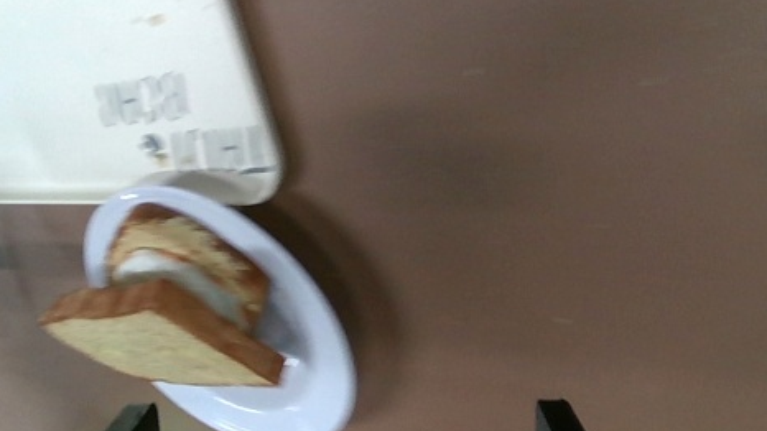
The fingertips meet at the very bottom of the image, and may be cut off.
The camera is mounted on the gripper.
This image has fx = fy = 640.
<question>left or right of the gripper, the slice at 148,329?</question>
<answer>I'm going with left.</answer>
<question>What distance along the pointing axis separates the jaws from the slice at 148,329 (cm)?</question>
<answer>22.2 cm ahead.</answer>
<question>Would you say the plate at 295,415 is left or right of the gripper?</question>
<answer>Left!</answer>
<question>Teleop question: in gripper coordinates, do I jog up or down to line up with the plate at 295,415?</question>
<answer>You'd move down.</answer>
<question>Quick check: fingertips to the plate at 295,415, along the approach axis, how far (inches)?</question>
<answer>11.0 in ahead.</answer>
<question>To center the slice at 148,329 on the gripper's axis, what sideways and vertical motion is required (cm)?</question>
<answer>It's 13.7 cm to the left and 5.8 cm down in the gripper's frame.</answer>
